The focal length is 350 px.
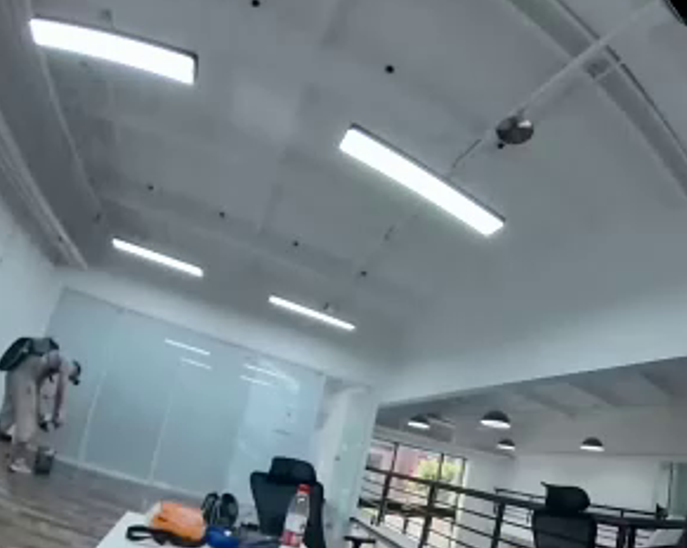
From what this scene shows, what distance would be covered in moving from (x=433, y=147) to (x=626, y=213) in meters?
1.853

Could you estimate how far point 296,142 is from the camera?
367.9cm

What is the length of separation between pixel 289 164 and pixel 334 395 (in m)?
3.799

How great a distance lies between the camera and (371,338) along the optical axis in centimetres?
623.3

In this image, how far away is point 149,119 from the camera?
3.831m

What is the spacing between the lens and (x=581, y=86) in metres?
2.075

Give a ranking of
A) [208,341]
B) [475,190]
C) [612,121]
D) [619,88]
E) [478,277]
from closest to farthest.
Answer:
[619,88] → [612,121] → [475,190] → [478,277] → [208,341]

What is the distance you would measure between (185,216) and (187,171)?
0.812 m

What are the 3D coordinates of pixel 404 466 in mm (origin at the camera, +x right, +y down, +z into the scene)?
(921, 3139, 5197)

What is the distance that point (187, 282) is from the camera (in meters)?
5.722

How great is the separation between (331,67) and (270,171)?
154.1 centimetres

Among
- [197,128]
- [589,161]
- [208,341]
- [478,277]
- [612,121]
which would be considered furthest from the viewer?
[208,341]

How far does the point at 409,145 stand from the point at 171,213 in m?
3.472

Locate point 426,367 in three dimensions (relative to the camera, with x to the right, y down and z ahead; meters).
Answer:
(1.160, 1.309, 4.864)

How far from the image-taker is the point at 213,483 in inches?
180.24

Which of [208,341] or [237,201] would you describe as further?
[208,341]

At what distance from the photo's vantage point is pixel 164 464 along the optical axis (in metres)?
4.503

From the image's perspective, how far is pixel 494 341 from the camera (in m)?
3.677

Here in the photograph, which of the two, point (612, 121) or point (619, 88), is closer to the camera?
point (619, 88)

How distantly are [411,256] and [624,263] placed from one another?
260.8 centimetres

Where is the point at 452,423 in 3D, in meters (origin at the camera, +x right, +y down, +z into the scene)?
(1.784, 2.489, 5.394)

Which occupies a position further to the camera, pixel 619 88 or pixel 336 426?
pixel 336 426

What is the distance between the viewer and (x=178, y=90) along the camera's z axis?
3422 mm
